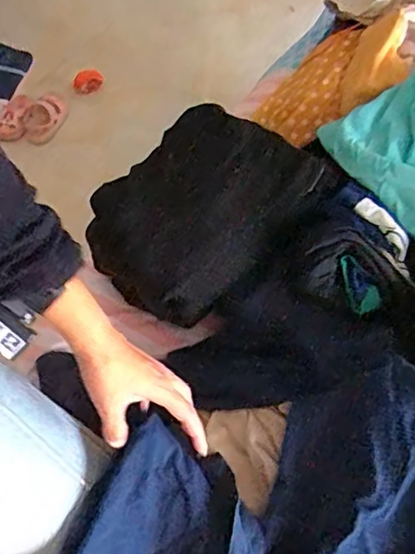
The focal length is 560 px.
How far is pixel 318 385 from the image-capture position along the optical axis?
1.776 feet

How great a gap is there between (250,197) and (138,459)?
323 mm

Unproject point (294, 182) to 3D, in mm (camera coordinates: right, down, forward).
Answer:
(102, -112, 662)

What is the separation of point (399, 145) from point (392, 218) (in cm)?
10.1

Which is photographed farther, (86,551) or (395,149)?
(395,149)

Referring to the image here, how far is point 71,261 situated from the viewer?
419 millimetres

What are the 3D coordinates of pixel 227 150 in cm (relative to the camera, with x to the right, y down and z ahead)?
(2.4, -15.3, 68.0)

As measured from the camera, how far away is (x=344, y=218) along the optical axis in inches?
25.08

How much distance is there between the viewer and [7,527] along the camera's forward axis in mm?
457

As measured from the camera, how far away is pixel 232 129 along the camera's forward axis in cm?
68.8

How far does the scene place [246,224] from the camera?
654mm

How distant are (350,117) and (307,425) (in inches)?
15.35

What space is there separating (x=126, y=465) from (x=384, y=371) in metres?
0.25

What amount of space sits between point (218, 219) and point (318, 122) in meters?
0.20

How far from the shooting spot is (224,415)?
0.56 meters

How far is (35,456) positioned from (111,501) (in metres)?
0.08

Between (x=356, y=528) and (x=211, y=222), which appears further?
(x=211, y=222)

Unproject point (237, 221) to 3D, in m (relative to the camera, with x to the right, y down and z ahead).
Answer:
(0.035, -0.065, 0.657)

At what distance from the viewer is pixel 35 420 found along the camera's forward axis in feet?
1.59

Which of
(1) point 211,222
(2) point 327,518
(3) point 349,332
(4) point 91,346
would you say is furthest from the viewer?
(1) point 211,222

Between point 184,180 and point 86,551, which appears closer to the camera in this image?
point 86,551

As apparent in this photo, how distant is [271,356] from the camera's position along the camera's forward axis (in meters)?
0.58

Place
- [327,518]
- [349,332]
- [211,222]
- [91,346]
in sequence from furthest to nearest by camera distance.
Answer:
[211,222] → [349,332] → [327,518] → [91,346]
